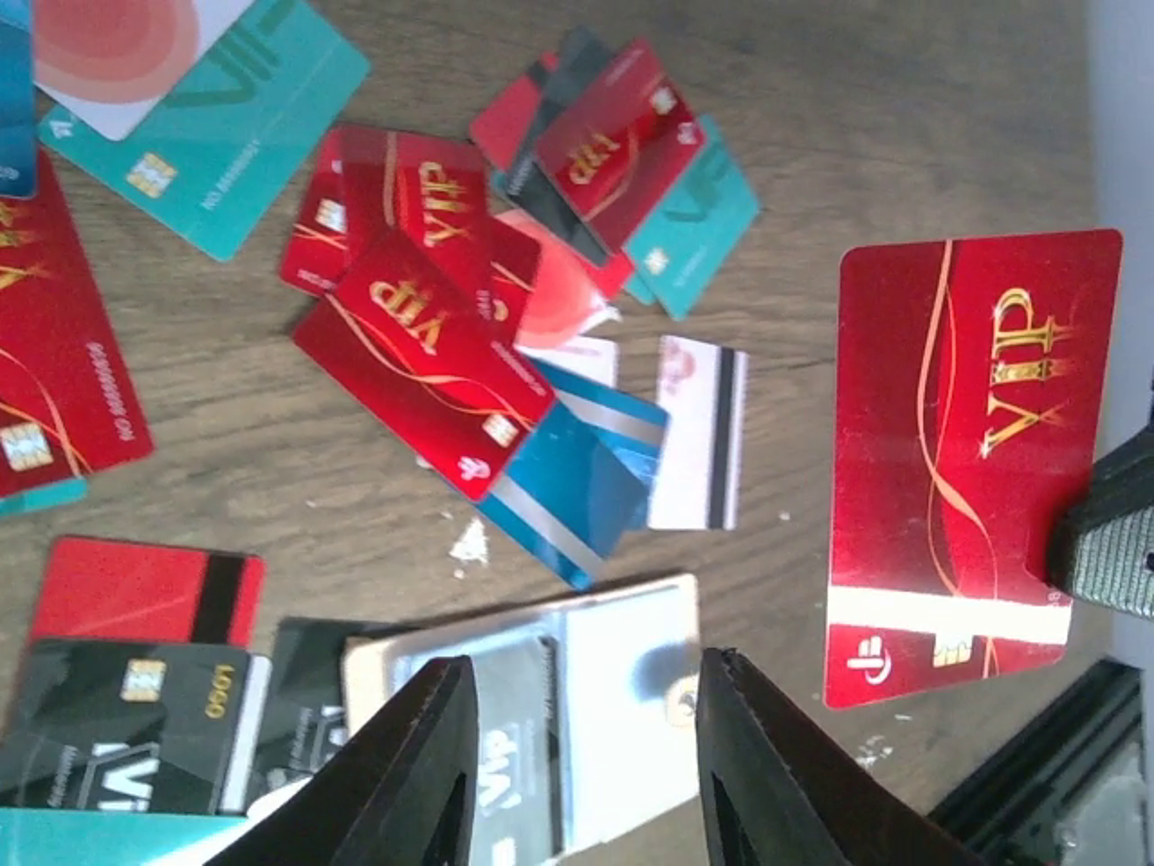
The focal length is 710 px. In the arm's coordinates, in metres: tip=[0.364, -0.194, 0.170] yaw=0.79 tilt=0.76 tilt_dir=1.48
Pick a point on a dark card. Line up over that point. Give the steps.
Dark card: pixel (121, 726)
Going straight down, the gripper lands at: (293, 559)
Error right in the picture ≈ -0.045 m
Error up in the picture ≈ -0.042 m
Picture right, in the arm's axes = (cos(yaw), sin(yaw)) = (cos(0.79), sin(0.79)) = (0.704, 0.710)
Picture up, in the arm's axes = (-sin(yaw), cos(yaw)) = (-0.710, 0.704)
Move = error right * picture right + error up * picture up = -0.045 * (0.704, 0.710) + (-0.042) * (-0.710, 0.704) = (-0.002, -0.062) m
New position = tip + move = (0.364, -0.194) + (-0.002, -0.062) = (0.362, -0.256) m
Length of the move = sqrt((-0.002)^2 + (-0.062)^2) = 0.062 m
Already lined up (within 0.02 m)? 0.062 >= 0.02, so no
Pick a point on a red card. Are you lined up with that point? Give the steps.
Red card: pixel (970, 341)
Going straight down, the gripper lands at: (293, 559)
Error right in the picture ≈ 0.064 m
Error up in the picture ≈ 0.051 m
Picture right, in the arm's axes = (cos(yaw), sin(yaw)) = (cos(0.79), sin(0.79)) = (0.704, 0.710)
Picture up, in the arm's axes = (-sin(yaw), cos(yaw)) = (-0.710, 0.704)
Move = error right * picture right + error up * picture up = 0.064 * (0.704, 0.710) + 0.051 * (-0.710, 0.704) = (0.009, 0.081) m
New position = tip + move = (0.364, -0.194) + (0.009, 0.081) = (0.373, -0.113) m
Length of the move = sqrt(0.009^2 + 0.081^2) = 0.081 m
Lined up (within 0.02 m)? 0.081 >= 0.02, so no
